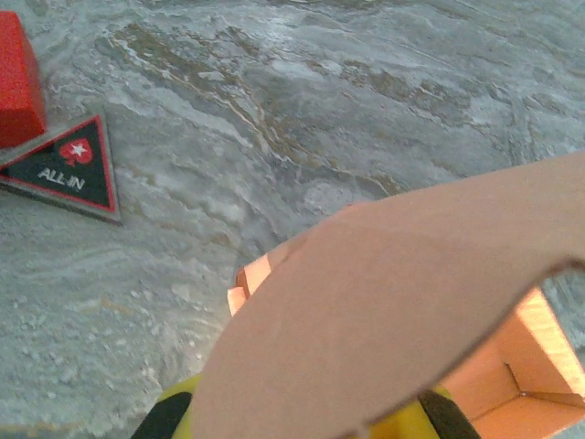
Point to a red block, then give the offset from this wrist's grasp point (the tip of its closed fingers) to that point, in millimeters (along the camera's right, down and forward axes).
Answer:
(18, 78), offset (-132, -101, 73)

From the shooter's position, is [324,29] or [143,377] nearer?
[143,377]

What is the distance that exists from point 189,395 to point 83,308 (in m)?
0.13

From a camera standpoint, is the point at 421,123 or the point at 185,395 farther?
the point at 421,123

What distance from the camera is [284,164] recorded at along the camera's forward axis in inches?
8.96

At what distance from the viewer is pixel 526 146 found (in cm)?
31.0

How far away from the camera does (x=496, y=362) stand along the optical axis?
0.20 metres

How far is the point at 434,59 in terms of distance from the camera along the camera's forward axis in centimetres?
31.7

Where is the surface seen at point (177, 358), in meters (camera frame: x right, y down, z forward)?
(-0.056, 0.065, 0.168)

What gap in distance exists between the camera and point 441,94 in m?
0.30

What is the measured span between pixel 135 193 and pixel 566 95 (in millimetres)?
415

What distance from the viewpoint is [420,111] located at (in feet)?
0.94

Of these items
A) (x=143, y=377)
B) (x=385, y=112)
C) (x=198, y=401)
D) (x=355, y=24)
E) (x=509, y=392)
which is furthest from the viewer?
(x=355, y=24)

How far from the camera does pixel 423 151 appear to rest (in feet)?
0.88

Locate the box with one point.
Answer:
(411, 274)

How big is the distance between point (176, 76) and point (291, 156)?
0.09m

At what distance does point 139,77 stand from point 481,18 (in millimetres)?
347

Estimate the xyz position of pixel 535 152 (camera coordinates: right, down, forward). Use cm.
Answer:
(20.8, -5.9, 31.0)

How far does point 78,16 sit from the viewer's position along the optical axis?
224 millimetres
